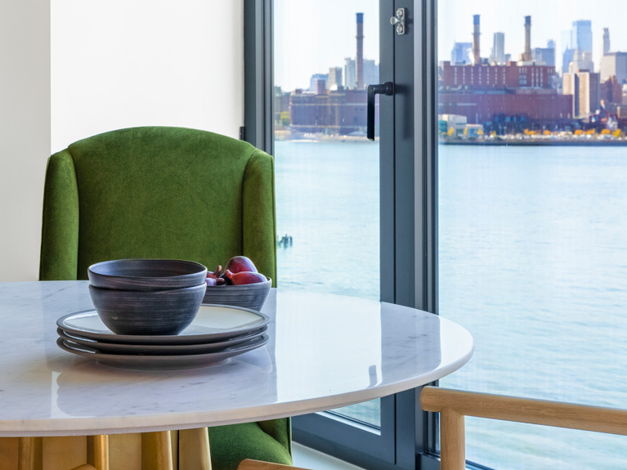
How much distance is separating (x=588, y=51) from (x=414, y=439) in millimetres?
1080

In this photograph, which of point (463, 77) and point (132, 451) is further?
point (463, 77)

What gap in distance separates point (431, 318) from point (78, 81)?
5.39 ft

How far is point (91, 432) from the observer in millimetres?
1127

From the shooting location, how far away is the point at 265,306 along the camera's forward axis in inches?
73.3

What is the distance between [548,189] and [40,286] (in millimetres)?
1151

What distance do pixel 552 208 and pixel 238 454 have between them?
3.09 ft

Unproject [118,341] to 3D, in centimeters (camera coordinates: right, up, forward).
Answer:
(-24, -13, 138)

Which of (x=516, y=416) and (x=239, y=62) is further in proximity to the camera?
(x=239, y=62)

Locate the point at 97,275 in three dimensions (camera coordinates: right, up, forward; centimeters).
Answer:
(-28, -5, 141)

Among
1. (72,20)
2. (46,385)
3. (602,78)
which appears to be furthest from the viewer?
(72,20)

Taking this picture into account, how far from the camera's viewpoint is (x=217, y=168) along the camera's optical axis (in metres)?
2.42

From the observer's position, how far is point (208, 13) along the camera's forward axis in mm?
3272

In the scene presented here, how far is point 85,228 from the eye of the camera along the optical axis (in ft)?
8.02

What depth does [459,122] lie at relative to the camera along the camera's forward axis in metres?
2.68

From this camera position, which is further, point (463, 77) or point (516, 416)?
point (463, 77)

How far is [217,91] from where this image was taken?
10.9ft

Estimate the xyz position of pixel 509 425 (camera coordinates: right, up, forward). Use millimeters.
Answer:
(439, -425, 2608)

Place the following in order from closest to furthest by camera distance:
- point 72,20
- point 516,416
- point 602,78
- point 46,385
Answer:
point 46,385
point 516,416
point 602,78
point 72,20

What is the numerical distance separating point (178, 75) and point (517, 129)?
1.12m

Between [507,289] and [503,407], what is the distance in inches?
41.6

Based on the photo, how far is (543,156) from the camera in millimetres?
2491

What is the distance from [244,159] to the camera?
2431 mm
